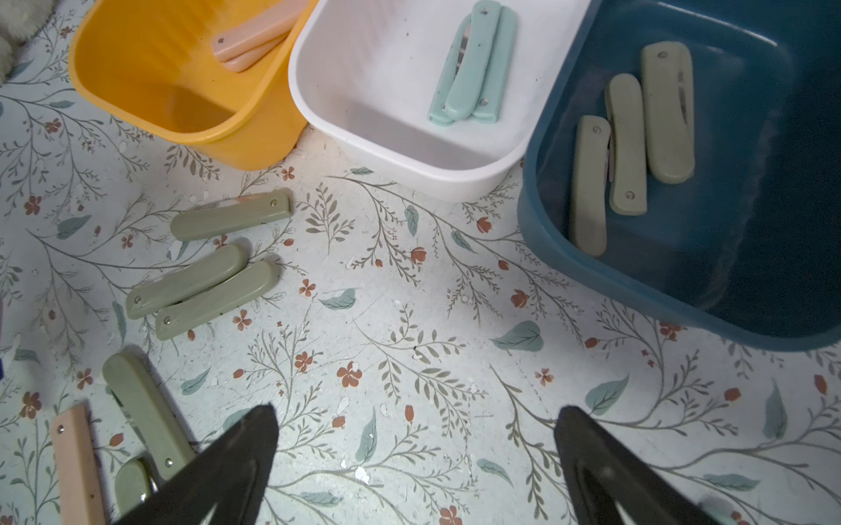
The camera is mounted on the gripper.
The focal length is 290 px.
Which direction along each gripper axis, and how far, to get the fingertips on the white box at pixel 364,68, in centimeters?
The TCP reaches the white box at pixel 364,68 after a tool-frame translation of 4.7 cm to the left, 11.1 cm up and 23.0 cm forward.
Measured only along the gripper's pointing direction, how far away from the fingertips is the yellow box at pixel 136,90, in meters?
0.224 m in the pointing direction.
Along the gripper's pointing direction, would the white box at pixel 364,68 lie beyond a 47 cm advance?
Nope.
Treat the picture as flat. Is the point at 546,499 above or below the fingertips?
The point at 546,499 appears below the fingertips in the picture.
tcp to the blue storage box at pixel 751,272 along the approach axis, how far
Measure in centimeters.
About 9.8 cm, forward only.
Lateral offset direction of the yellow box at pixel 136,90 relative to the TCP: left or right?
Left, judging by the image.
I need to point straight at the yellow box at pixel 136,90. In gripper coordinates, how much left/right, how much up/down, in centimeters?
Go 24.6 cm to the left and 9.5 cm up.
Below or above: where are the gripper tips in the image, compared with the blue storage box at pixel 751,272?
In the image, the gripper tips are below the blue storage box at pixel 751,272.
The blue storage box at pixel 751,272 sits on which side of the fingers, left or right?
Going by the photo, right.
